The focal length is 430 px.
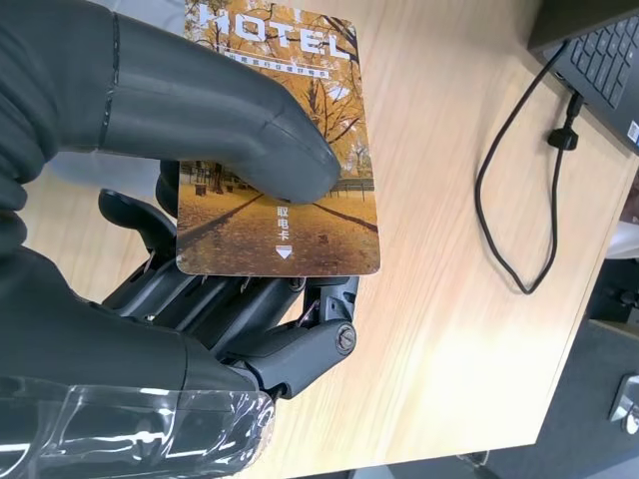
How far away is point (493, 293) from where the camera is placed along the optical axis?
0.381 meters

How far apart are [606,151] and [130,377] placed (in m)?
0.492

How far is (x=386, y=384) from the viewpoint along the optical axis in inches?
12.92

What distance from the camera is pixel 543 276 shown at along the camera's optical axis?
41.7 cm

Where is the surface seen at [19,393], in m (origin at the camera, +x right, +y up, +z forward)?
(-0.046, -0.024, 0.065)

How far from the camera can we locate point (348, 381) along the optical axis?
304 millimetres

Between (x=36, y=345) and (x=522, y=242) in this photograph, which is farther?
(x=522, y=242)

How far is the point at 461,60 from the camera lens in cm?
29.3

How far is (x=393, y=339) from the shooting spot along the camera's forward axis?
1.053ft

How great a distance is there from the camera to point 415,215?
304 millimetres

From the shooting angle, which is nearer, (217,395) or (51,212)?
(217,395)

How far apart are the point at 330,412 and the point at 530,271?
0.238 meters

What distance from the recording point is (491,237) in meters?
0.360

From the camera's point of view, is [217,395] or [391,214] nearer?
[217,395]

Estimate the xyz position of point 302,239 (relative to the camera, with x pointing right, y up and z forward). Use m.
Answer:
(-0.005, 0.000, 0.121)

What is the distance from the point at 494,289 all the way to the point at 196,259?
1.091 feet

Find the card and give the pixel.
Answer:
(321, 232)

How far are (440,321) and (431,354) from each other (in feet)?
0.095
